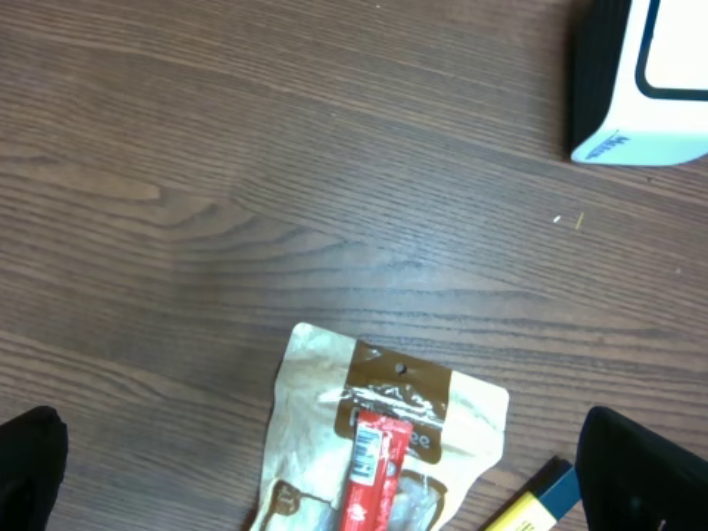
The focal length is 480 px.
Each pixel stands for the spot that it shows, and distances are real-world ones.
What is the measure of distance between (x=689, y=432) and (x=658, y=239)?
0.14 m

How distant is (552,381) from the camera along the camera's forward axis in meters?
0.34

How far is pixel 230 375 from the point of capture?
0.32 meters

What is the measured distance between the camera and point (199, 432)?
0.32 metres

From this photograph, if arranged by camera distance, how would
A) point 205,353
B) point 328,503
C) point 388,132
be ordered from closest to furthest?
point 328,503 < point 205,353 < point 388,132

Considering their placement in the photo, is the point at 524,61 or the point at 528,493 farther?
the point at 524,61

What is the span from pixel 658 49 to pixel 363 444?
0.29 m

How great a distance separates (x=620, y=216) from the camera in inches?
13.92

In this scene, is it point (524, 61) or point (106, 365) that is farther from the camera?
point (524, 61)

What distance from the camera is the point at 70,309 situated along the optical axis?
309mm

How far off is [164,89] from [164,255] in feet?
0.38

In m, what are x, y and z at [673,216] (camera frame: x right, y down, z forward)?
(0.226, -0.035, 0.358)

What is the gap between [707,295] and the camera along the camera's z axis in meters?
0.36

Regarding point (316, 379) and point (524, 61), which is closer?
point (316, 379)

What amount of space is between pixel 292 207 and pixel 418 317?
0.12 metres

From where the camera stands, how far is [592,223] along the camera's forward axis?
351mm

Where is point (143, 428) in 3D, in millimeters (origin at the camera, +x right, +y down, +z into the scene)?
(-142, 110, 311)

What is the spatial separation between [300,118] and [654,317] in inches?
11.25

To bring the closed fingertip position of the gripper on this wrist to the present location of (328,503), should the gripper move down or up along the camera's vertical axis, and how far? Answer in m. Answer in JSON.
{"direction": "down", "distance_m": 0.114}

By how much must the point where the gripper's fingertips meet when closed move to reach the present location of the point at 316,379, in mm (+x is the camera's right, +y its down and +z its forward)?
(-17, 41, 219)

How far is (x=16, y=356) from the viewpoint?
0.30m

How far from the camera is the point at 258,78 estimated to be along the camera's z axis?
33.0 cm

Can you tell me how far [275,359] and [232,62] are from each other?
0.682ft

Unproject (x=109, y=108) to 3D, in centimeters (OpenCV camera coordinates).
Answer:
(-16.9, -10.9, 31.8)

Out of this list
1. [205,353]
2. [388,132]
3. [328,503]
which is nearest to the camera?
[328,503]

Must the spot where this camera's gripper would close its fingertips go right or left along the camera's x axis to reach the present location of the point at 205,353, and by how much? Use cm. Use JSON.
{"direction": "left", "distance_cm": 9.2}

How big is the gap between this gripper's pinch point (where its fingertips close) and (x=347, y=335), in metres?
0.23
